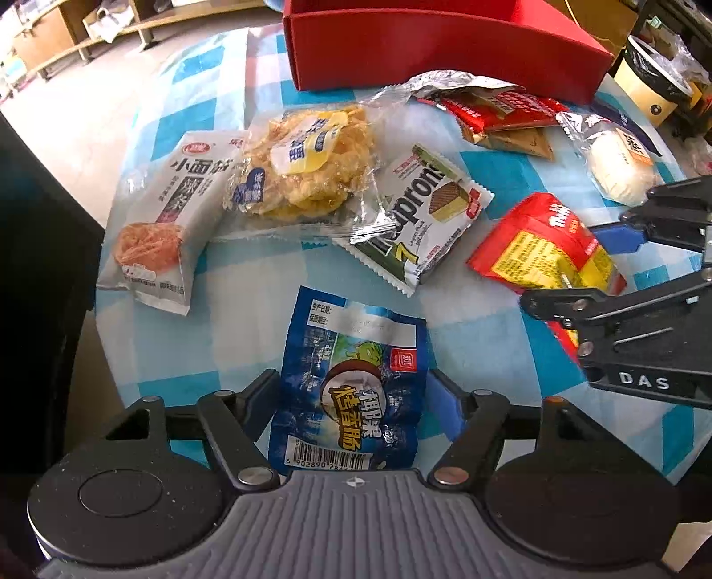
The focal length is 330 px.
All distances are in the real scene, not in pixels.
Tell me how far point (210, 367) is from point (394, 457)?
0.114 meters

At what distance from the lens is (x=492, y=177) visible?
0.667ft

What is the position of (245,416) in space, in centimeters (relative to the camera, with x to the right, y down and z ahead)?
(-3.8, 4.1, 10.7)

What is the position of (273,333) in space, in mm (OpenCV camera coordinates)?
(-45, 18, 179)

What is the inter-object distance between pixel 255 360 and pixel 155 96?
0.277 metres

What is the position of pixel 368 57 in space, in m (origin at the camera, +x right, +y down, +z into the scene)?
(0.010, -0.178, 0.196)

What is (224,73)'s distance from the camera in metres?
0.232

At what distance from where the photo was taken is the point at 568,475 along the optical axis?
0.051 metres

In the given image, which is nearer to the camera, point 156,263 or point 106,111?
point 156,263

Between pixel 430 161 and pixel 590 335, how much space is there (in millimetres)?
141

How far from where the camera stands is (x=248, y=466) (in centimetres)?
6.2

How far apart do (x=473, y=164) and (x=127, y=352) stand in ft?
0.876

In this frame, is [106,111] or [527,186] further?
[106,111]

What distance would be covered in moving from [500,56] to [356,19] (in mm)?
121

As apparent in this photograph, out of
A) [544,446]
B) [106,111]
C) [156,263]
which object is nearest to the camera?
[544,446]

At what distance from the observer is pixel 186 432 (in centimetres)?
8.5

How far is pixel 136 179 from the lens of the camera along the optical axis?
205 mm

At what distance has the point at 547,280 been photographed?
0.159 meters

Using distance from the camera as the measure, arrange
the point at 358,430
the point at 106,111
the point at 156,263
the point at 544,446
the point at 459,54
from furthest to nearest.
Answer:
1. the point at 106,111
2. the point at 459,54
3. the point at 156,263
4. the point at 358,430
5. the point at 544,446

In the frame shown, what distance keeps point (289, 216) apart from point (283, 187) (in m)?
0.017

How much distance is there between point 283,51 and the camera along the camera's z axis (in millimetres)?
244

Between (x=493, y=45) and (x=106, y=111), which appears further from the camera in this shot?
(x=106, y=111)

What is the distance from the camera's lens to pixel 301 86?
211mm
